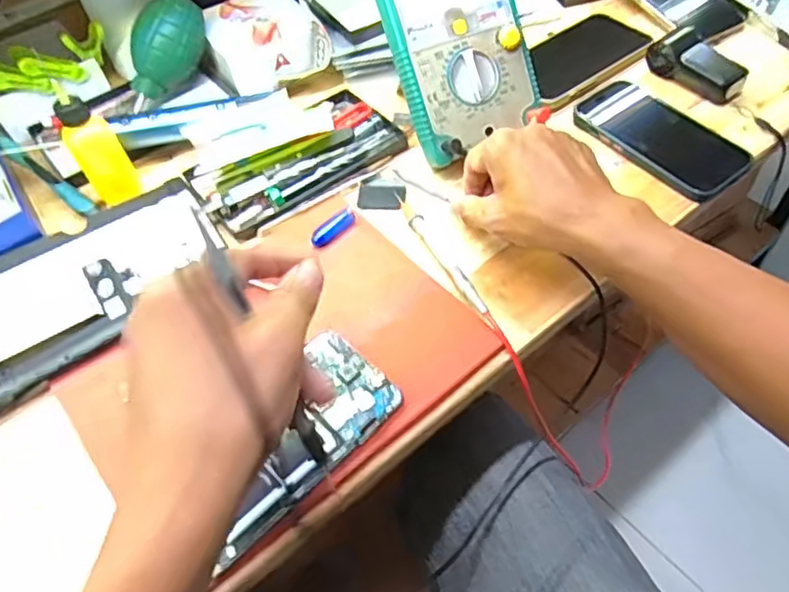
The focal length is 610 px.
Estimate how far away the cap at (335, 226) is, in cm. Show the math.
Edges: (312, 244), (354, 213)
True size ~ 4.1 cm
Apparent size = sqrt((354 - 312)**2 + (244 - 213)**2) = 52 px
Depth = focal length * true size / apparent size = 610 * 4.1 / 52 = 48.1 cm
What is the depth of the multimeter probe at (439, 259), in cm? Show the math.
Edges: (398, 197), (491, 322)
True size ~ 11.8 cm
Apparent size = sqrt((491 - 398)**2 + (322 - 197)**2) = 156 px
Depth = focal length * true size / apparent size = 610 * 11.8 / 156 = 46.1 cm
